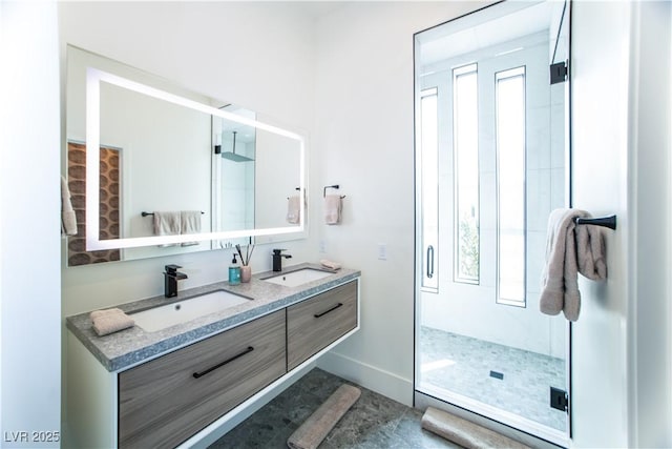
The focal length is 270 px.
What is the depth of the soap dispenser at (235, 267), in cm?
168.4
